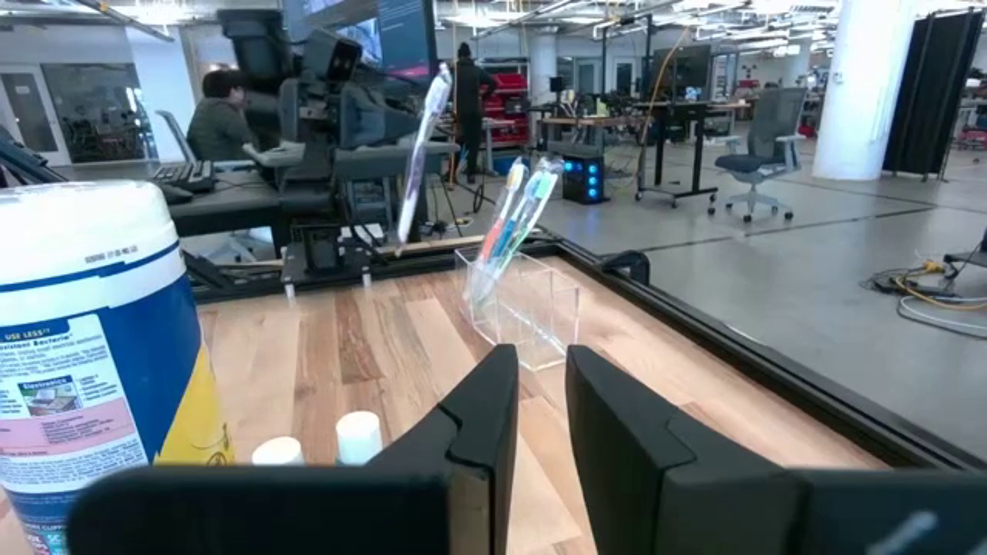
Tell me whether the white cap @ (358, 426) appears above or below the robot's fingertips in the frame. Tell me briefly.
In the frame, the white cap @ (358, 426) is below the robot's fingertips.

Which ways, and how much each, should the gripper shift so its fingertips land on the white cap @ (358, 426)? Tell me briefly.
3.2 inches to the left, 4.3 inches down and 4.8 inches forward in the hand's frame.

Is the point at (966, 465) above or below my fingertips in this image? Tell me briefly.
The point at (966, 465) appears below the fingertips in the image.

